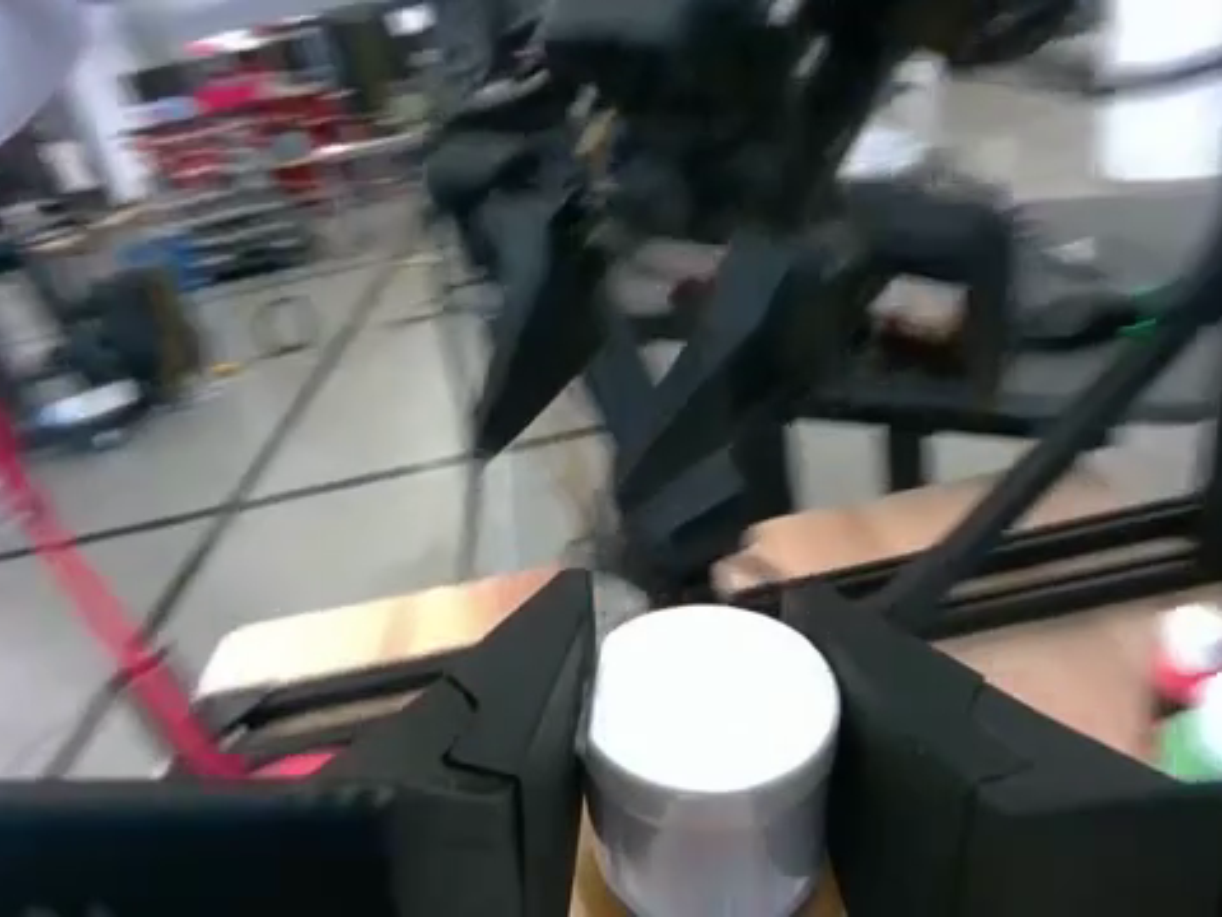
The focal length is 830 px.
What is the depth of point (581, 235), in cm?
26.9
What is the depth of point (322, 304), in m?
4.912
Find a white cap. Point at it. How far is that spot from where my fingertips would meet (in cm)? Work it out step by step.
Where the fingertips would meet: pixel (689, 610), depth ≈ 11.0 cm
White cap: pixel (714, 762), depth ≈ 7.7 cm
Forward = object depth - fingertip depth = 7.7 - 11.0 = -3.3 cm
Right of the fingertips ≈ -0.1 cm
Down from the fingertips ≈ 0.9 cm
Total distance = √(forward² + right² + down²) = √((-3.3)² + (-0.1)² + 0.9²) = 3.4 cm
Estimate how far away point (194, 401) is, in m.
3.962
